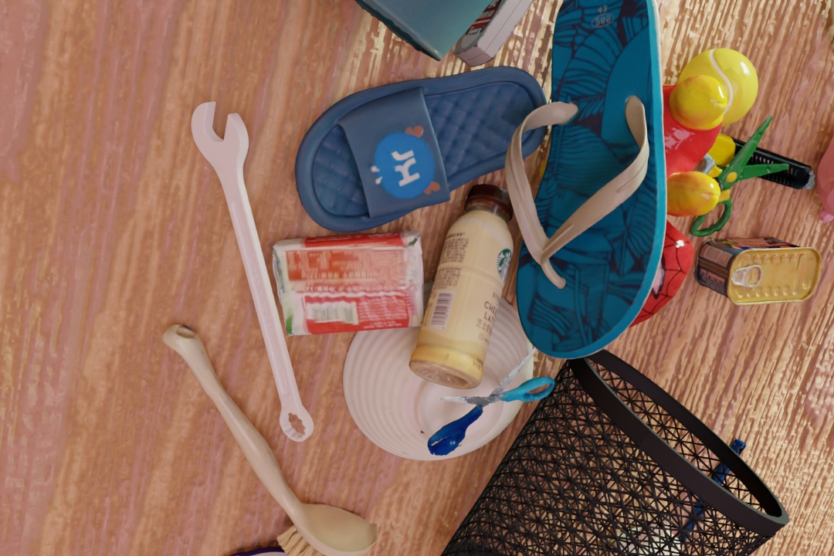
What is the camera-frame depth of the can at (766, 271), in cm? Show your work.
Edges: (694, 271), (819, 271)
Real size parallel to the image plane: about 11.9 cm
Size in the image = 819 - 694 = 125 px
Focal length: about 710 px
Depth = focal length * real size / size in the image = 710 * 11.9 / 125 = 67.6 cm
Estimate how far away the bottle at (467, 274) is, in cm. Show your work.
Edges: (491, 185), (442, 385)
Real size parallel to the image plane: about 16.4 cm
Size in the image = sqrt((491 - 442)^2 + (385 - 185)^2) = 206 px
Depth = focal length * real size / size in the image = 710 * 16.4 / 206 = 56.5 cm
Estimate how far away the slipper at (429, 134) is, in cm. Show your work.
Edges: (295, 183), (545, 100)
Real size parallel to the image plane: about 20.4 cm
Size in the image = sqrt((545 - 295)^2 + (183 - 100)^2) = 263 px
Depth = focal length * real size / size in the image = 710 * 20.4 / 263 = 55.1 cm
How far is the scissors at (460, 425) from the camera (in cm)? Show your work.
Edges: (428, 450), (551, 378)
Real size parallel to the image plane: about 11.1 cm
Size in the image = sqrt((551 - 428)^2 + (450 - 378)^2) = 143 px
Depth = focal length * real size / size in the image = 710 * 11.1 / 143 = 55.1 cm
